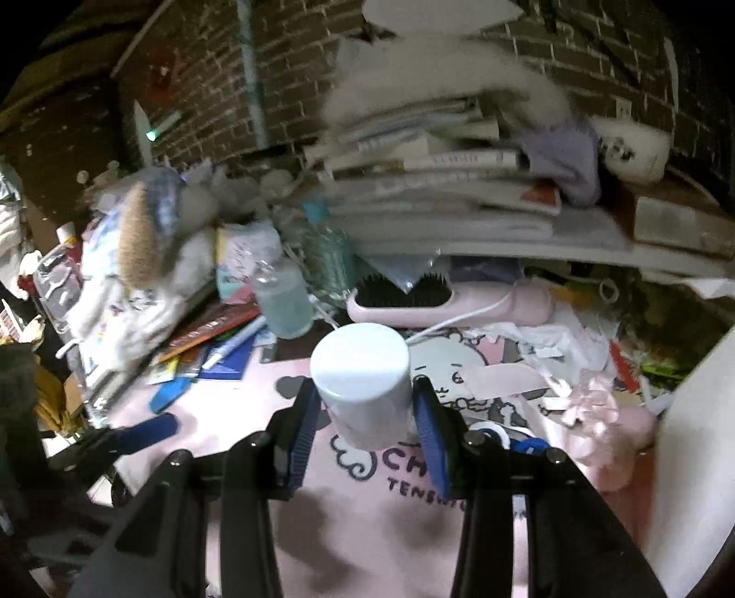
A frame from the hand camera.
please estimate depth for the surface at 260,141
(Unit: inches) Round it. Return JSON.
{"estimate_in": 22}

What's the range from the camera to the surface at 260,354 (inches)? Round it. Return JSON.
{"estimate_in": 10}

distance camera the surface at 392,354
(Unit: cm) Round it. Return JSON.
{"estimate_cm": 11}

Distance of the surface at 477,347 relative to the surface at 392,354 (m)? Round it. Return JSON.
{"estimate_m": 0.15}

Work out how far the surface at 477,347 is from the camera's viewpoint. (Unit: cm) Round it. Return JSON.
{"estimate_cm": 23}

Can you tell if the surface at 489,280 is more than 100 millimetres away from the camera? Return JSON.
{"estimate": true}

